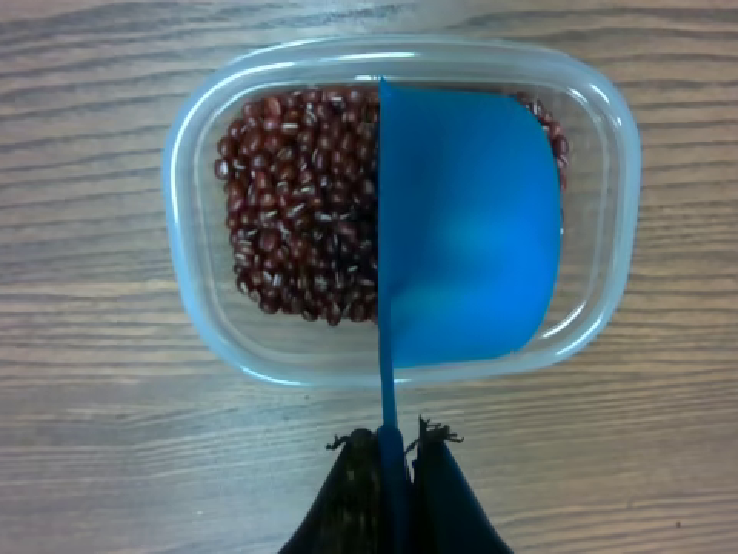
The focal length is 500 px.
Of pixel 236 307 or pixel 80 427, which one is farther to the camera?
pixel 80 427

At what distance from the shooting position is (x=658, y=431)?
28.9 centimetres

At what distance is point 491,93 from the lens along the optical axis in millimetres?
171

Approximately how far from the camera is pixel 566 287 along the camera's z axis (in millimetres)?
246

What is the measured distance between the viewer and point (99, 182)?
230mm

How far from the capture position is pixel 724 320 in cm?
26.6

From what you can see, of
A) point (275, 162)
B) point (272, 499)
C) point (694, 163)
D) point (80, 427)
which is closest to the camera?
point (275, 162)

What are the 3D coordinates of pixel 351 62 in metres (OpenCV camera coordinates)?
(-0.005, -0.065, 0.152)

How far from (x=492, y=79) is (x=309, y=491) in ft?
0.787

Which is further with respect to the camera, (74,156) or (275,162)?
(74,156)

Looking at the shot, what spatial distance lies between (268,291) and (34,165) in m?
0.121

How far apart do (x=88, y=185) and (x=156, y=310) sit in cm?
6.4

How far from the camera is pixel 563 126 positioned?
187 millimetres

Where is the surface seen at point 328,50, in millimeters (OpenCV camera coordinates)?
(-12, -69, 152)

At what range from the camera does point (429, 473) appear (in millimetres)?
73

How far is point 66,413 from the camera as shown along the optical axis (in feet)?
0.876

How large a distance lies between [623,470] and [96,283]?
313 mm
